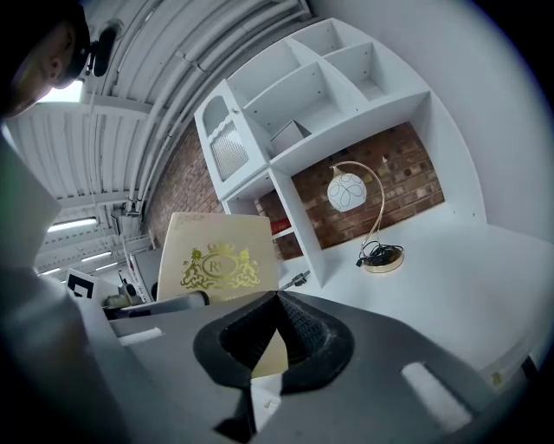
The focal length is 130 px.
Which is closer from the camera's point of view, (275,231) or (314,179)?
(275,231)

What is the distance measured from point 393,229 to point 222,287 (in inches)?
26.79

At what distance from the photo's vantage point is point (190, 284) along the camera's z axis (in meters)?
0.129

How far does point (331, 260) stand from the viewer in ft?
1.931

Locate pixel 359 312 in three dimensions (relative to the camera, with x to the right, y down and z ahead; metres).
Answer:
(0.050, 0.053, 0.063)

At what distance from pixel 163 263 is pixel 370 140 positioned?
2.911 feet

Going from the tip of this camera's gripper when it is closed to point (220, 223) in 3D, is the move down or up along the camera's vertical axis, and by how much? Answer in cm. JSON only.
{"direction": "up", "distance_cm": 5.5}

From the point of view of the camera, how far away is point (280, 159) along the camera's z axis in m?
0.459

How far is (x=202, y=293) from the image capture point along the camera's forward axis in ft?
0.409

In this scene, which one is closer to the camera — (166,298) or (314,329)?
(314,329)

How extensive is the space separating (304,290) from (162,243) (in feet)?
8.762

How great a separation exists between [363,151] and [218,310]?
80.7 centimetres

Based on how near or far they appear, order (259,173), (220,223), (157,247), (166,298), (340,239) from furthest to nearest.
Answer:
(157,247)
(340,239)
(259,173)
(220,223)
(166,298)

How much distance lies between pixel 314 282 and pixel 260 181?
47.6cm

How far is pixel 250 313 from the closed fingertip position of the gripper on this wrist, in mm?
36

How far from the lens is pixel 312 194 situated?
708 millimetres

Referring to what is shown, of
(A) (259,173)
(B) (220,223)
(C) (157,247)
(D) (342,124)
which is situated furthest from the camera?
(C) (157,247)

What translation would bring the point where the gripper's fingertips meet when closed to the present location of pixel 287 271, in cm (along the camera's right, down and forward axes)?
(6.3, 20.5, 58.1)

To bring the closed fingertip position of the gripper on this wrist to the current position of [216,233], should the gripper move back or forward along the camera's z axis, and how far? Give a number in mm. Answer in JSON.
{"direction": "forward", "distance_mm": 65}

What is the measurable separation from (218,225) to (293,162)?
457 mm

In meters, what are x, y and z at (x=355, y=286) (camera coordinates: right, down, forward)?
(0.257, 0.205, 0.372)

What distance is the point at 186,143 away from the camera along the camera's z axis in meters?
1.189

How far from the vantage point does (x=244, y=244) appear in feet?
0.587

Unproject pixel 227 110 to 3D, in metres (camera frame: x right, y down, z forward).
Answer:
(-0.247, -0.559, 0.501)

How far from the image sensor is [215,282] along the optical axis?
14.2 cm

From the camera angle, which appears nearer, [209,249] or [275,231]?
[209,249]

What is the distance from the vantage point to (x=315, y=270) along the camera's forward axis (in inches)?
18.21
